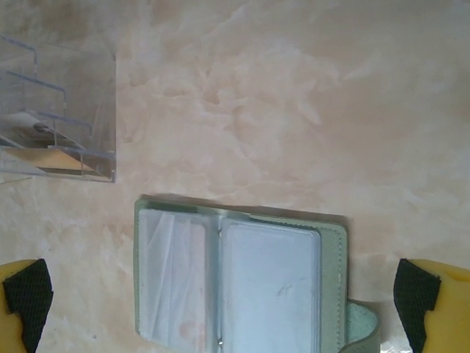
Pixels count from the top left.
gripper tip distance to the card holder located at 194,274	0.155 meters
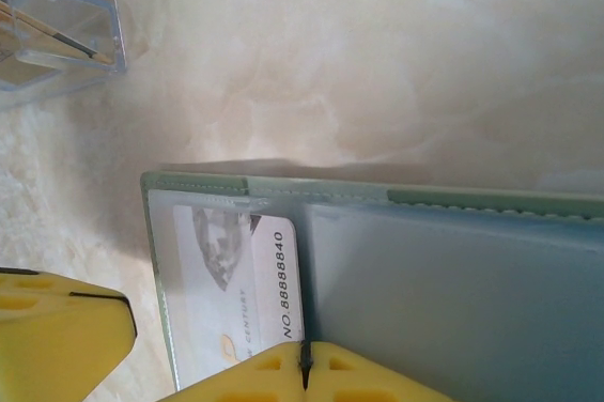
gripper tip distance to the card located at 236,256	0.036 meters
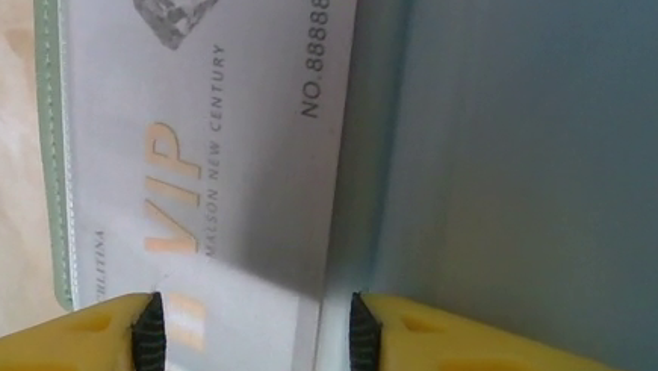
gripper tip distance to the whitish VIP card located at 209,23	0.047 meters
